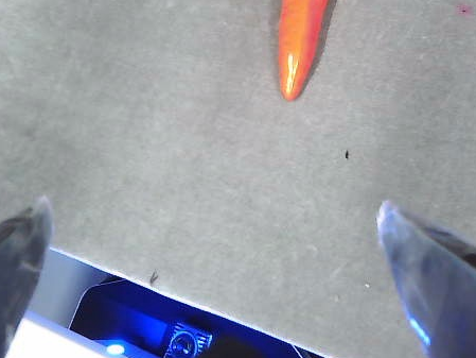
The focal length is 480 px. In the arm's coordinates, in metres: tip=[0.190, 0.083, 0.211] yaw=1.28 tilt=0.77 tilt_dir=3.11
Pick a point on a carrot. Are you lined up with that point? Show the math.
Carrot: at (306, 1)
Spot straight below the gripper: (287, 270)
Gap right in the picture: about 0.025 m
Gap up in the picture: about 0.180 m
Picture right, in the arm's axes = (cos(yaw), sin(yaw)) = (cos(1.28), sin(1.28)) = (0.287, 0.958)
Picture up, in the arm's axes = (-sin(yaw), cos(yaw)) = (-0.958, 0.287)
Move = gap right * picture right + gap up * picture up = 0.025 * (0.287, 0.958) + 0.180 * (-0.958, 0.287) = (-0.165, 0.076) m
Goal = tip + move = (0.190, 0.083) + (-0.165, 0.076) = (0.025, 0.159) m
Distance to move = sqrt((-0.165)^2 + 0.076^2) = 0.182 m
Lined up (within 0.02 m)? 0.182 >= 0.02, so no
